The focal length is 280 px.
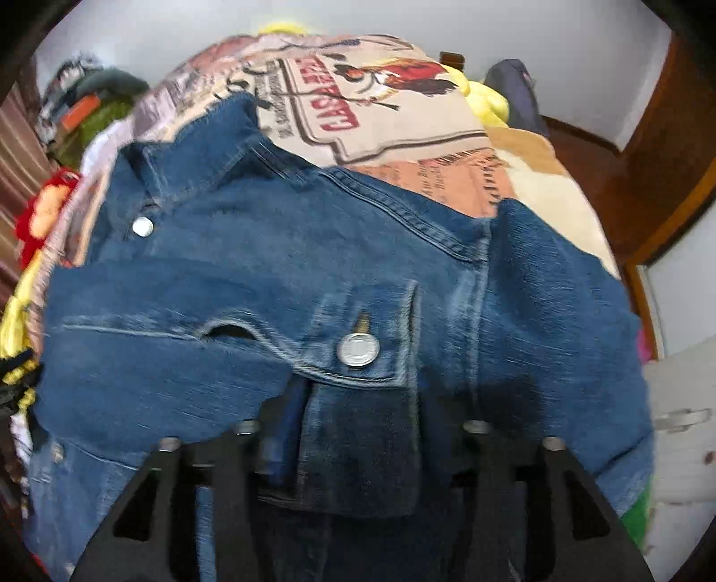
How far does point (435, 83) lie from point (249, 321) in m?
0.348

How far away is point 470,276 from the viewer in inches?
5.37

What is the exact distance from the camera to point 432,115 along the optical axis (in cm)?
22.6

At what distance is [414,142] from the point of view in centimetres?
20.8

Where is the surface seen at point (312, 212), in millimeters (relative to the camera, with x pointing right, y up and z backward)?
(-31, 58, -167)

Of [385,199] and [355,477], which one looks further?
[385,199]

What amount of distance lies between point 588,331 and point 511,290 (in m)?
0.046

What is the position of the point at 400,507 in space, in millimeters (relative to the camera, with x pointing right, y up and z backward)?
(16, -80, -86)

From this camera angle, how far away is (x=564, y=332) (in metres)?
0.093

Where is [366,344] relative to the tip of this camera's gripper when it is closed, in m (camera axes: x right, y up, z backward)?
(0.001, 0.019, 0.015)

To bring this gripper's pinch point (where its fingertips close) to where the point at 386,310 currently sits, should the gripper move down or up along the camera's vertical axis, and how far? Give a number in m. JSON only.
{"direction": "up", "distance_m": 0.033}

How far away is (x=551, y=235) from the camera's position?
0.355ft

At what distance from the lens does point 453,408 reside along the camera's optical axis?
0.282 ft

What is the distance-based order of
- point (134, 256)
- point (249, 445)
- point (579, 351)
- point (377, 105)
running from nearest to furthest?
point (249, 445) → point (579, 351) → point (134, 256) → point (377, 105)

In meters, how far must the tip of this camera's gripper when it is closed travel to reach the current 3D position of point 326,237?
0.084

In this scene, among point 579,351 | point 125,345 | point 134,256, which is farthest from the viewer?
point 134,256

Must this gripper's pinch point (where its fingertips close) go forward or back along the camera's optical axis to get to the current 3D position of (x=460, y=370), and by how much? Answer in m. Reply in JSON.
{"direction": "back", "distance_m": 0.020}

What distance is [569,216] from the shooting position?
17.2 cm

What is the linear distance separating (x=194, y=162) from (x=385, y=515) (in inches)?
10.67

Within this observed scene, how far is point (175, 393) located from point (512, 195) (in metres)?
0.253

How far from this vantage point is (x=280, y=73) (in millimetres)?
245

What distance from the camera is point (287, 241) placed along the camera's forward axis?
0.161 meters

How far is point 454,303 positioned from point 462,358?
0.085 ft

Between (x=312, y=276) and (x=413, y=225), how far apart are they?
0.068 metres

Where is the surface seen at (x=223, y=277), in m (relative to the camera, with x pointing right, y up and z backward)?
(-0.083, 0.015, -0.150)

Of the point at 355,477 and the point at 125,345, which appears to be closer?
the point at 355,477

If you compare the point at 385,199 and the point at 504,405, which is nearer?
the point at 504,405
